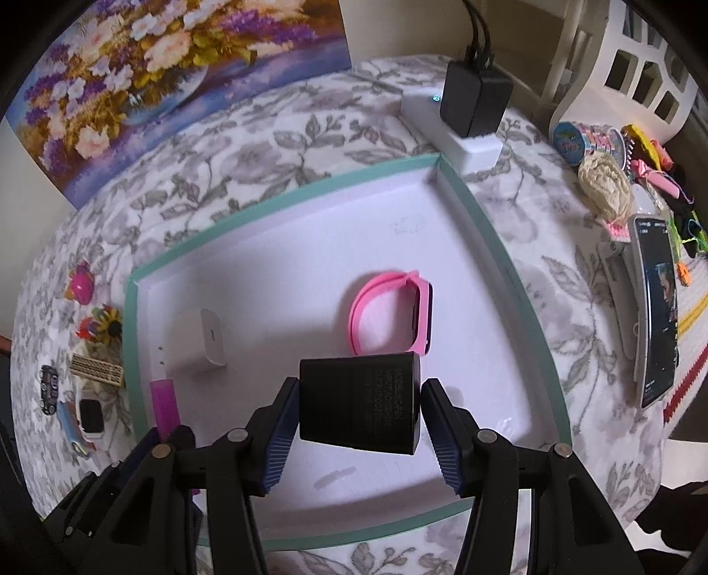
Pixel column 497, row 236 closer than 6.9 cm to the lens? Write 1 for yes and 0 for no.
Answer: 0
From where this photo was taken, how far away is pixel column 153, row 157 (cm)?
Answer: 27.8
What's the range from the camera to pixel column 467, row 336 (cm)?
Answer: 16.7
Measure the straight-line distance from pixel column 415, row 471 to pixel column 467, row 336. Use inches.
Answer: 3.7
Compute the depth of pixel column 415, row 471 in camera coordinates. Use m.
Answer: 0.147
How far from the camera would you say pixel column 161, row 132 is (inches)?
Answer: 10.8
